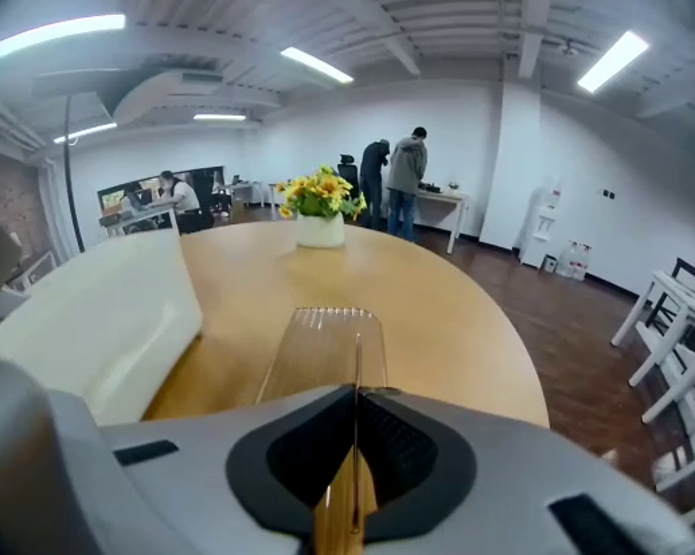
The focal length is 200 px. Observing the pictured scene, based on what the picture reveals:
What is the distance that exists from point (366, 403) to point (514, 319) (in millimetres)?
2073

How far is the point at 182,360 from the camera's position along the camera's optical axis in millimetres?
190

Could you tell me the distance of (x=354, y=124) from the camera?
11.326ft

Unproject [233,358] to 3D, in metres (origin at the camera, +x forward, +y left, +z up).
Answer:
(0.203, 0.129, -0.090)

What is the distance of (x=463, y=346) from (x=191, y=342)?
34.5 centimetres

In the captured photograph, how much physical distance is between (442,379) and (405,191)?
267.5 centimetres

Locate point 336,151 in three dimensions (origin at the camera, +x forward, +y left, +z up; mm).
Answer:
(3862, 239, 2634)

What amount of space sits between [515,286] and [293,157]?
5.04 meters

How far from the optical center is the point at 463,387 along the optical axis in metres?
0.17

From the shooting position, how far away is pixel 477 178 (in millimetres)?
2887

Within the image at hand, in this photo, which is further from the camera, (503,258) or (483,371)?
(503,258)

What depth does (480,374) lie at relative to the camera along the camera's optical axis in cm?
18.5

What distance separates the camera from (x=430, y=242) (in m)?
3.17

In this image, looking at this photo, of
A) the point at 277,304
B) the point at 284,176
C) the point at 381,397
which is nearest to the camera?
the point at 381,397

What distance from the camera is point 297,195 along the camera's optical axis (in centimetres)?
44.2

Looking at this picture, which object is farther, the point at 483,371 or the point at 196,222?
the point at 196,222

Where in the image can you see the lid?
[323,340]

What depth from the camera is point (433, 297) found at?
12.71 inches
